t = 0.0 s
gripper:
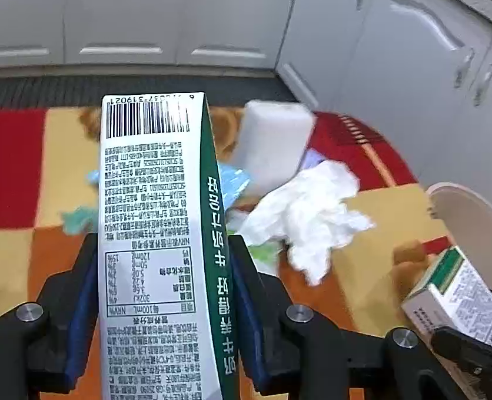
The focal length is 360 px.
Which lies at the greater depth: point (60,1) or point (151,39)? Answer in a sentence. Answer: Point (151,39) is farther.
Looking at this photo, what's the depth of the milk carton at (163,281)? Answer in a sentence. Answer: It's 3.8 in away.
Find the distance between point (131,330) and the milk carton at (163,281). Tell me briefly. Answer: Around 0.6 in.
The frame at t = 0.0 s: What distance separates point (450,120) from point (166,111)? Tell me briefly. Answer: 34.5 in or so.
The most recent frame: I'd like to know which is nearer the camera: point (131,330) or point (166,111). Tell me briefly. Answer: Point (131,330), it seems.
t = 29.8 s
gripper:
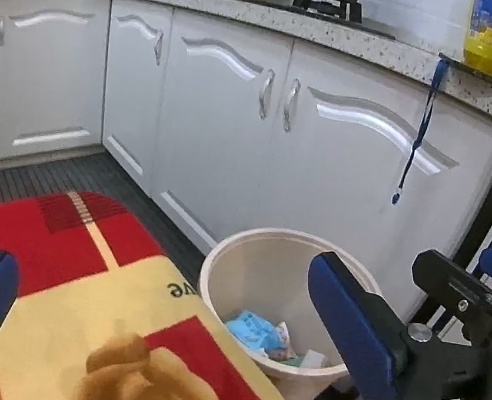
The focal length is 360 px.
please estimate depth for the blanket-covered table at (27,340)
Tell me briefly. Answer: Roughly 9.3 in.
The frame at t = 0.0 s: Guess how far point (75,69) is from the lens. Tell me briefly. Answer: Around 49.8 in.
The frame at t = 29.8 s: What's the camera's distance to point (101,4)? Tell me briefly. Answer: Estimated at 44.9 in.
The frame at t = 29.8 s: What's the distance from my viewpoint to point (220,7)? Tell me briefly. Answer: 29.1 in or so.
